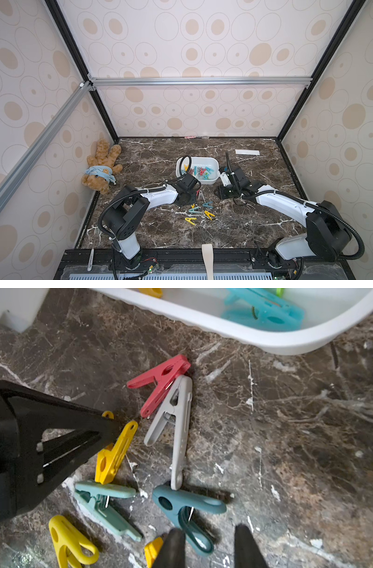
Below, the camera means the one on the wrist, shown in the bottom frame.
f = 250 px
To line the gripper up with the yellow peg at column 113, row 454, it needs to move 7.9 centimeters left.
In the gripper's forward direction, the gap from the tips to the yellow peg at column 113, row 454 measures 9.8 centimeters.
